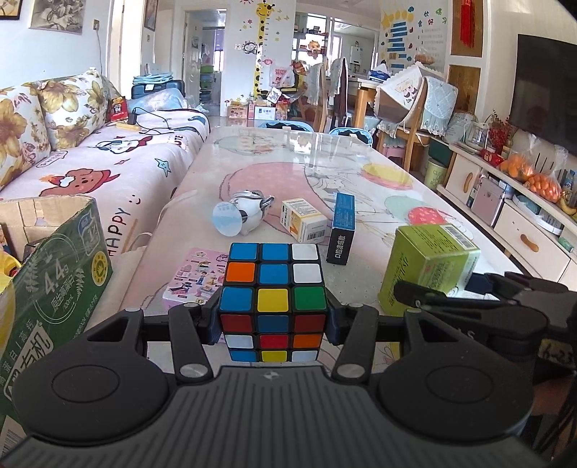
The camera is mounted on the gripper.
Check if pixel (265, 30) is closer to camera than pixel (299, 276). (yes/no) no
What distance is pixel (307, 53) from the camera at? I need it in millimetres. 4213 millimeters
Say how much deeper pixel (419, 266) sits than pixel (116, 328). I need it in millimetres. 100 millimeters
closer to camera: pixel (265, 253) or pixel (361, 124)? pixel (265, 253)
